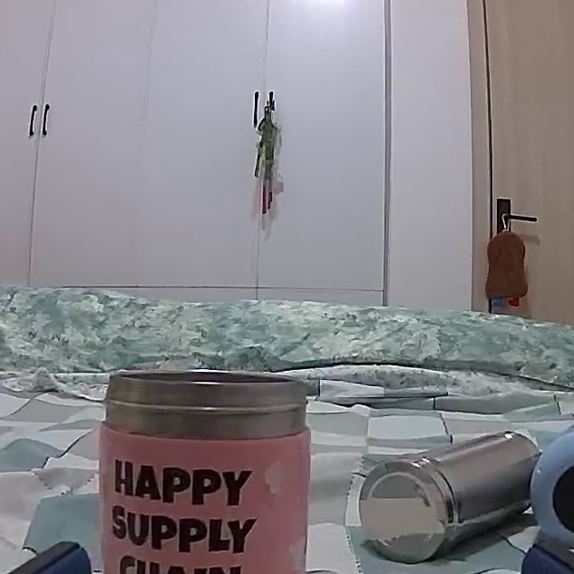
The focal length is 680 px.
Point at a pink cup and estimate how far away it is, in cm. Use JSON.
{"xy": [202, 456], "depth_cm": 22.6}
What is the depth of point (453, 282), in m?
2.322
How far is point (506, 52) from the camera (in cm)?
225.4
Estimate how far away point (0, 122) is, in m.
2.330
